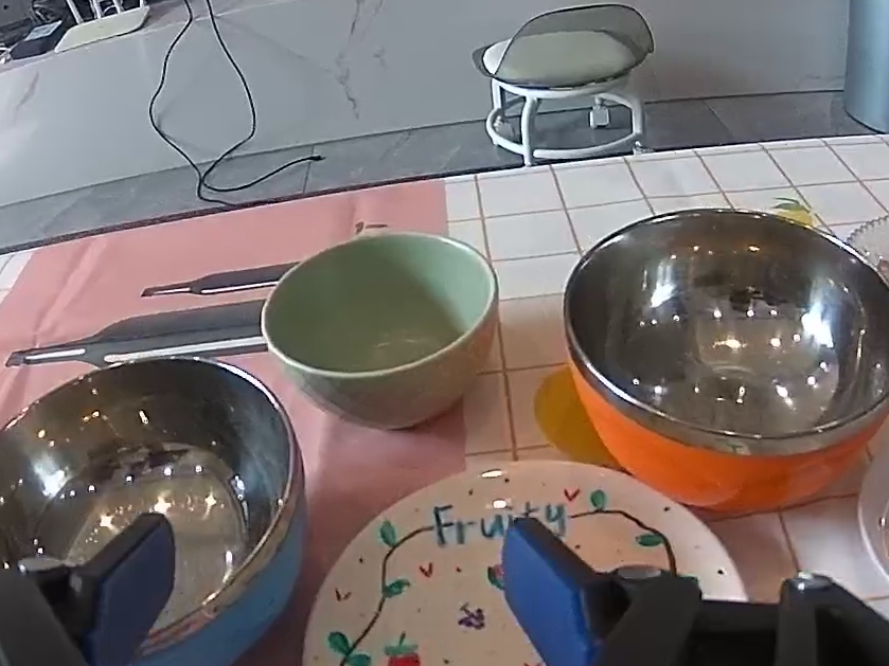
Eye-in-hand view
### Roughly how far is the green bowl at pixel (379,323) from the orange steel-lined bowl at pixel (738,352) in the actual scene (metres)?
I get 0.154 m.

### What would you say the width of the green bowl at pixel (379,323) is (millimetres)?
Best guess: 93 mm.

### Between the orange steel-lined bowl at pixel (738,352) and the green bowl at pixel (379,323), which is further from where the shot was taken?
The green bowl lies farther out.

